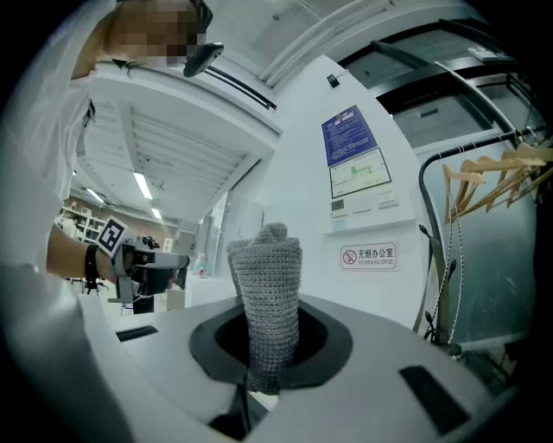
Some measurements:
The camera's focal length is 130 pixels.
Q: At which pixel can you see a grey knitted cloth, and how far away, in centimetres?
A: (268, 285), 5.8 centimetres
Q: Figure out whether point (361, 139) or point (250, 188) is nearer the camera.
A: Point (361, 139) is in front.
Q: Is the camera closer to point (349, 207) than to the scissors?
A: I can't spot any scissors.
